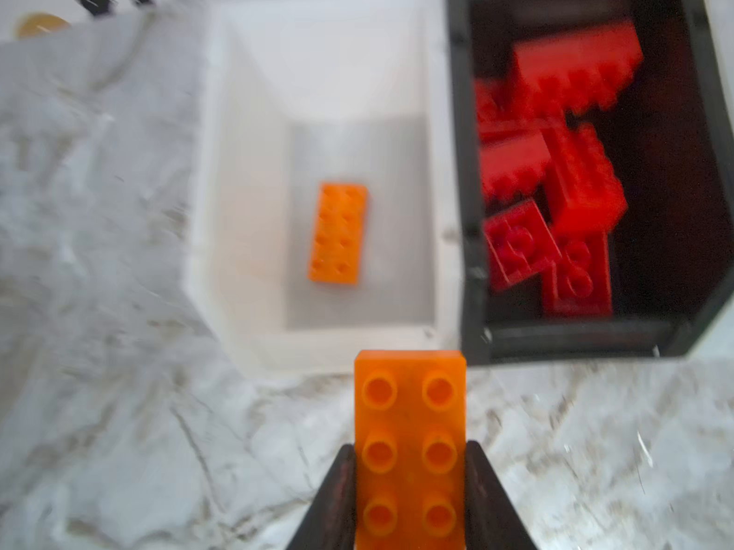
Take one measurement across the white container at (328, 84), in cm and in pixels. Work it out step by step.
Physical size ~ 12.1 cm
Edges: (192, 189), (454, 175)
Size in pixels = sqrt((454 - 192)**2 + (189 - 175)**2) = 262 px
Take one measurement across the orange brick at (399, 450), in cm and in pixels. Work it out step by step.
Physical size ~ 3.0 cm
Edges: (355, 450), (464, 450)
Size in pixels = 464 - 355 = 109 px
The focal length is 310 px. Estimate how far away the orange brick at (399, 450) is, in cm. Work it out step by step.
Depth = focal length * physical size / size in pixels = 310 * 3.0 / 109 = 8.5 cm
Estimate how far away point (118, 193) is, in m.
0.234
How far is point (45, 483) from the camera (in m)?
0.202
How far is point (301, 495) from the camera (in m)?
0.192
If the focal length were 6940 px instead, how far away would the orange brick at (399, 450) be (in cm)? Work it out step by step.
Depth = focal length * physical size / size in pixels = 6940 * 3.0 / 109 = 191.0 cm
